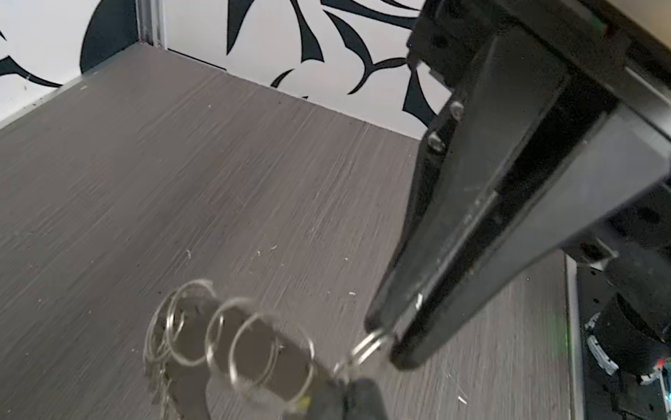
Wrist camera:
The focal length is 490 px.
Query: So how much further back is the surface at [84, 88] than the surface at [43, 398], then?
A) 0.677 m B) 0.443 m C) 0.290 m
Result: C
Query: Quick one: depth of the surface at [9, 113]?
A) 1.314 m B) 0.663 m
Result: B
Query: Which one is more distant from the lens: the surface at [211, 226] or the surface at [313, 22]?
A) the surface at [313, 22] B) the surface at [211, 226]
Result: A
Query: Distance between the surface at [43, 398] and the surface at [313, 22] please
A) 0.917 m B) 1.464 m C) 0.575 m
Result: C
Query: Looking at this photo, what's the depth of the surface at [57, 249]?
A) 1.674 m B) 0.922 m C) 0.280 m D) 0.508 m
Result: D
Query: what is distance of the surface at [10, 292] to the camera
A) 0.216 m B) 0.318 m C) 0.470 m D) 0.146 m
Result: C
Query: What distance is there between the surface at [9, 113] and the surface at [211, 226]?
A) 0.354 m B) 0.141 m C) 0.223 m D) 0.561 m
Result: A
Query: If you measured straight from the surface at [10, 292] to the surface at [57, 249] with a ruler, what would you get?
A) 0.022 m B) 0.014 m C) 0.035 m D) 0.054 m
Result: D
